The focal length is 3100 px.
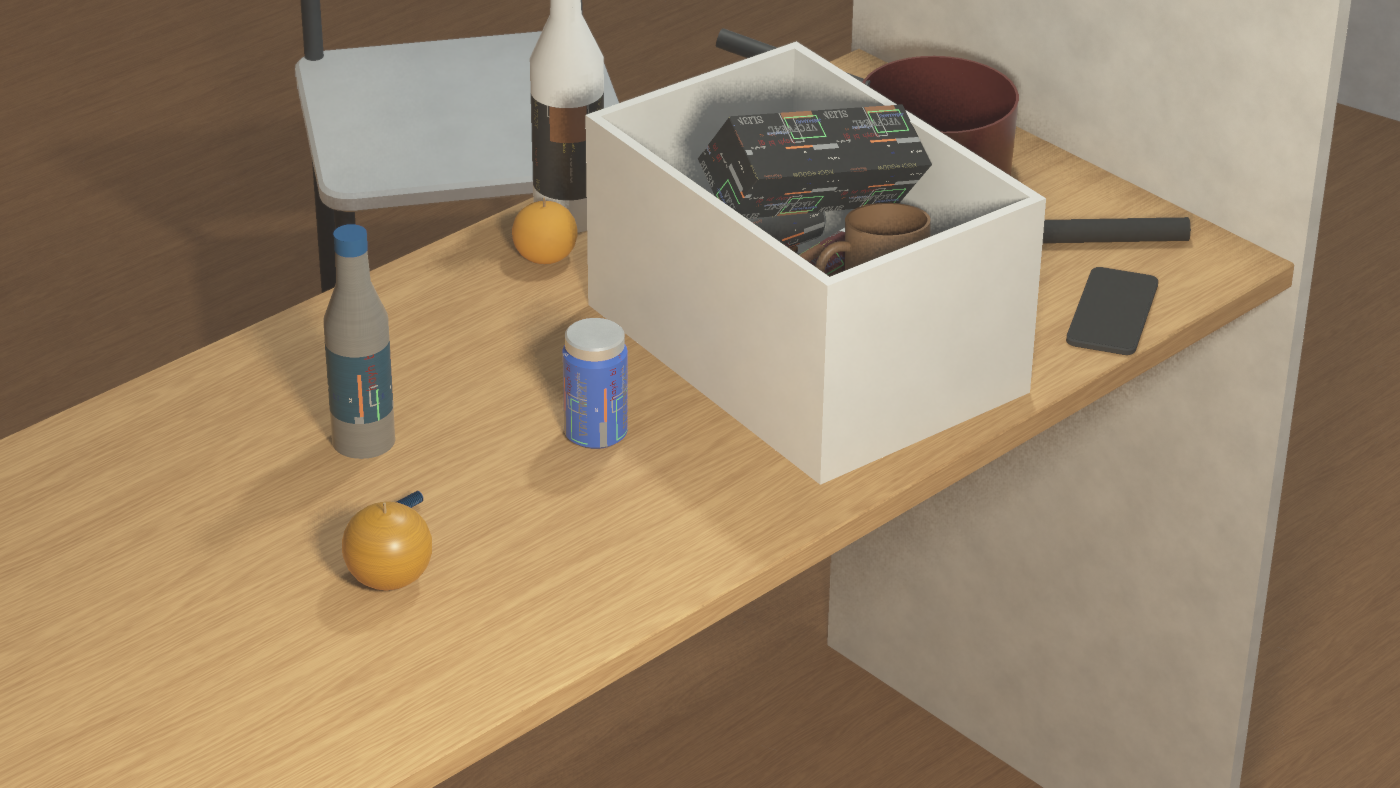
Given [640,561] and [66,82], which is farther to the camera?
[66,82]

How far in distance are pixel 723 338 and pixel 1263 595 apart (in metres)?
0.849

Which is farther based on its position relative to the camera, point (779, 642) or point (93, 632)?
point (779, 642)

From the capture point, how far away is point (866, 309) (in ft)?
9.234

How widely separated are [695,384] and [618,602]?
1.126ft

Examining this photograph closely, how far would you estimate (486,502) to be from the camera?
286.5 centimetres

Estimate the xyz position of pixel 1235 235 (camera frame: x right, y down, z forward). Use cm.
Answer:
(56.4, -16.7, 326.4)

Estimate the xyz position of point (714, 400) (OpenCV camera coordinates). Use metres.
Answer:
(0.014, 0.006, 3.000)

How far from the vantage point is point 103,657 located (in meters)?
2.676

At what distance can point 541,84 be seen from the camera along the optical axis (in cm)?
316.6

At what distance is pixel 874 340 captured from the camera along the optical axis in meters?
2.842

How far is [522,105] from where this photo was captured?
4.371 m

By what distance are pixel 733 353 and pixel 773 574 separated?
249mm

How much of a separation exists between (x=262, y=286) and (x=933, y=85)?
1715mm

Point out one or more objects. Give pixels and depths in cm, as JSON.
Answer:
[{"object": "bottle", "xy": [358, 354], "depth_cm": 285.4}, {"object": "jar", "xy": [595, 383], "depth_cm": 288.6}]

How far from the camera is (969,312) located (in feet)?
9.534

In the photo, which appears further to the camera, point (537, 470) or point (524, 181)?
point (524, 181)

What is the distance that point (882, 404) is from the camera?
289.2cm
